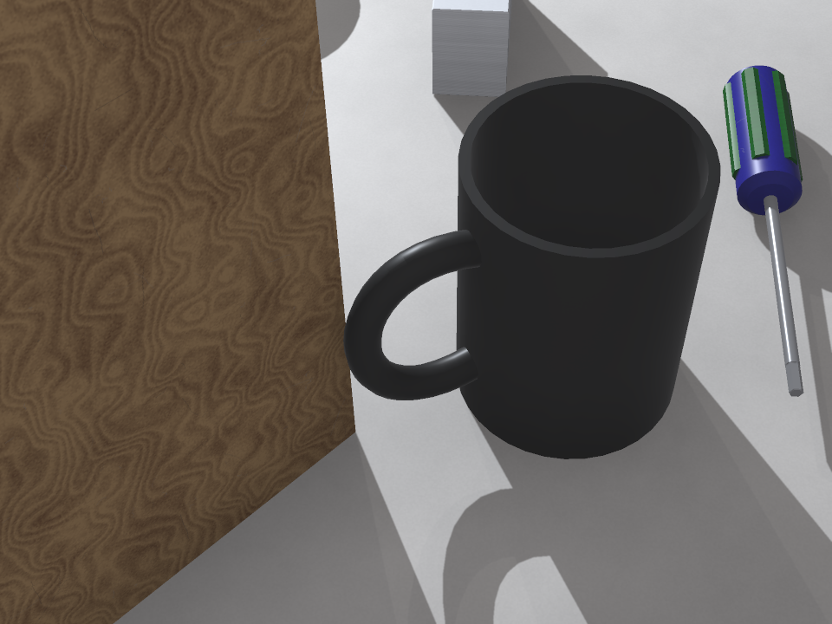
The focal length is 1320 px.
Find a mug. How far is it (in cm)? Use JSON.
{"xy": [549, 306], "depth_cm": 33.0}
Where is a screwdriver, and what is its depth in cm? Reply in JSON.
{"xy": [767, 177], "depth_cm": 42.3}
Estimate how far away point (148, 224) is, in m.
0.27
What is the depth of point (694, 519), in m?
0.37
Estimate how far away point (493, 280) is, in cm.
33.5
